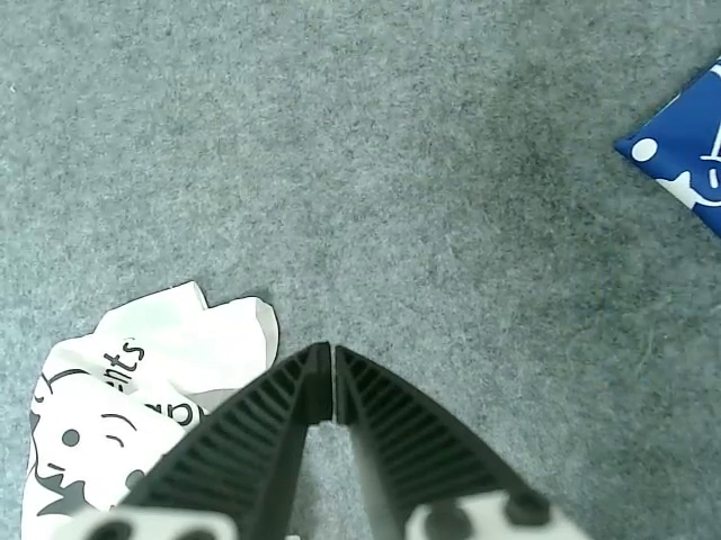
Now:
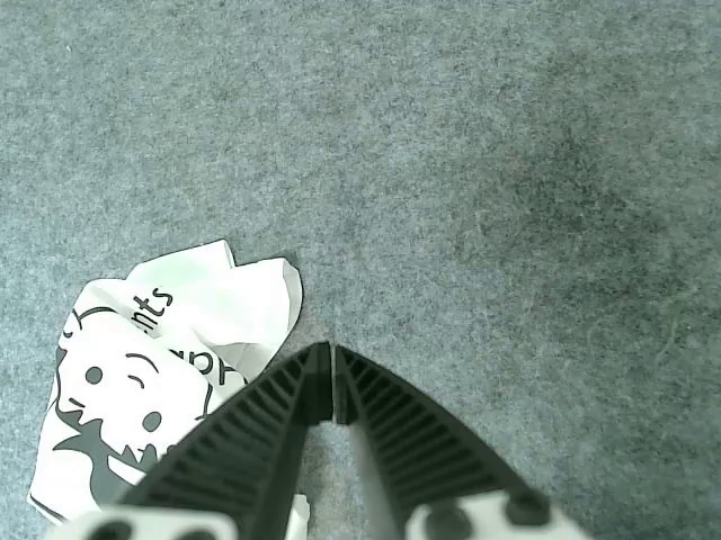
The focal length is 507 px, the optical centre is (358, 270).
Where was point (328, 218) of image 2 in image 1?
[298, 251]
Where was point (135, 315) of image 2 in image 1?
[108, 372]
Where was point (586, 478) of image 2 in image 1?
[575, 494]
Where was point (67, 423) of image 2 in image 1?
[48, 488]
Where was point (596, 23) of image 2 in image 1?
[553, 31]
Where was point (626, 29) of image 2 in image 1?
[584, 36]
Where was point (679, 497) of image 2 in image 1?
[667, 505]
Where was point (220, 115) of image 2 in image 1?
[177, 150]
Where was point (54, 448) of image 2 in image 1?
[38, 513]
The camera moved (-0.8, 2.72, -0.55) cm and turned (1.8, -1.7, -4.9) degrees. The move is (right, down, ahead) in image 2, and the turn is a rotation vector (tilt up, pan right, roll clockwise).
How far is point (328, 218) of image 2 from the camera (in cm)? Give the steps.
Match in image 1: (298, 251)
Lens distortion: small
Corrected for the turn = (298, 251) rotated by (-1.8, 1.7, 4.9) degrees = (314, 263)
Disparity in y = 263 - 218 = 45 px
Pixels from centre = 263 - 270 = -7 px
Depth = (focal length * move down - pixels from centre * move ahead) / disparity = (507 * 2.72 - (-7) * (-0.55)) / 45 = (1379.04 - 3.85) / 45 = 1375.19 / 45 = 30.6 cm
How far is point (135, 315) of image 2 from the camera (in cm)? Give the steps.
Match in image 1: (108, 372)
Lens distortion: small
Corrected for the turn = (108, 372) rotated by (-1.8, 1.7, 4.9) degrees = (117, 366)
Disparity in y = 366 - 315 = 51 px
Pixels from centre = 366 - 270 = 96 px
Depth = (focal length * move down - pixels from centre * move ahead) / disparity = (507 * 2.72 - 96 * (-0.55)) / 51 = (1379.04 - (-52.8)) / 51 = 1431.84 / 51 = 28.1 cm
